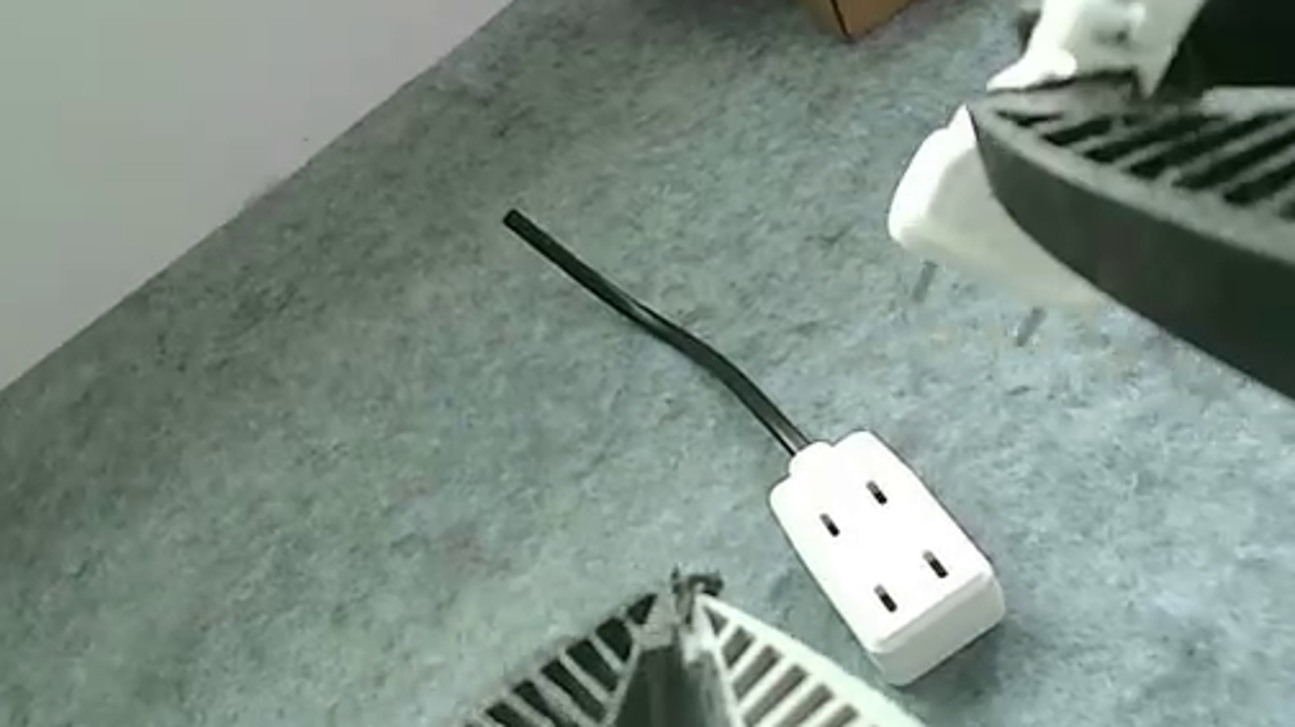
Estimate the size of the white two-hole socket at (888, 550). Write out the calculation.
True span ≈ 5.6 cm
Opposite edges: (814, 446), (958, 649)
Span in the image = √((958 - 814)² + (649 - 446)²) = 249 px
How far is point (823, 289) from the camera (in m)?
0.309
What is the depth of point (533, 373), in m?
0.333
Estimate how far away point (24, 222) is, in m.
0.407
